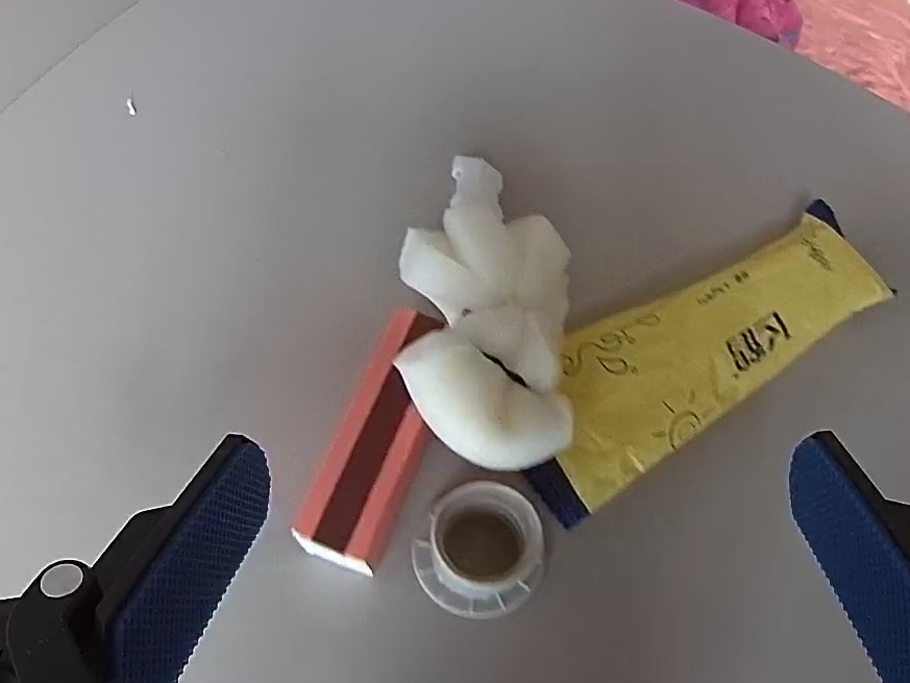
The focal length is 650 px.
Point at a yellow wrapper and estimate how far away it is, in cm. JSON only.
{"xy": [655, 372], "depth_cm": 17.0}
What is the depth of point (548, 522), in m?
0.159
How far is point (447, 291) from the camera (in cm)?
15.5
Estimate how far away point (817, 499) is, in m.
0.096
